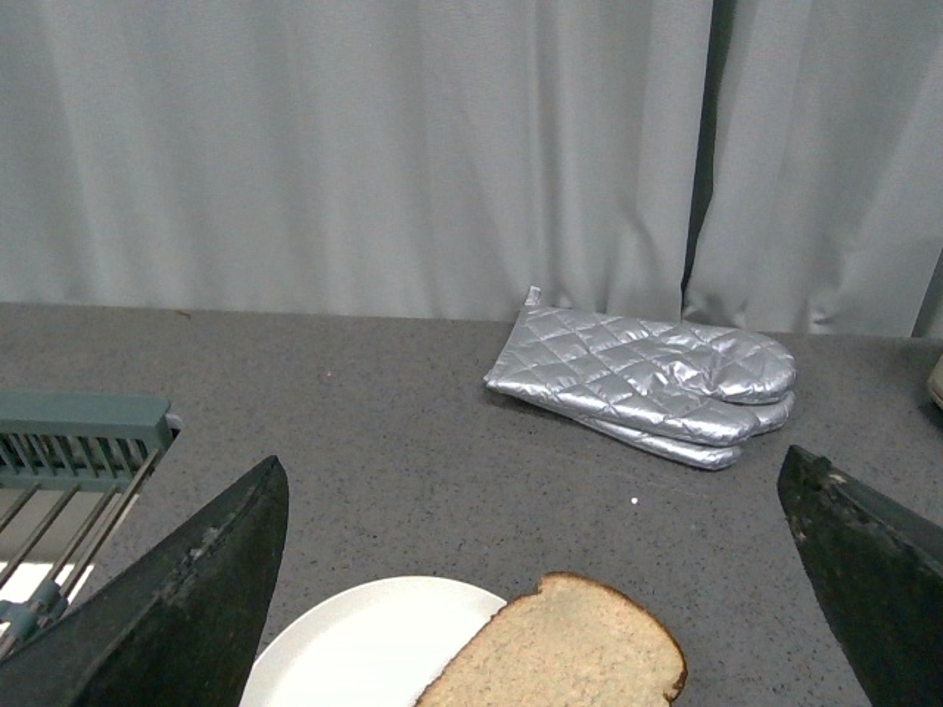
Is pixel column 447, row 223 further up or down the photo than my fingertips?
up
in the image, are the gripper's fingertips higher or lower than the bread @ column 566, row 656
higher
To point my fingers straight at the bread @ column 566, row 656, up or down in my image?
down
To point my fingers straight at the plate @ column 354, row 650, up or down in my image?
down
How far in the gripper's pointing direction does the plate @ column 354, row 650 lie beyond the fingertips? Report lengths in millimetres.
approximately 131 millimeters
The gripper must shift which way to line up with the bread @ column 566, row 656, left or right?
right
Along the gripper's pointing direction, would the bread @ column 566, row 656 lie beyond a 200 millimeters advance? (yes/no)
no
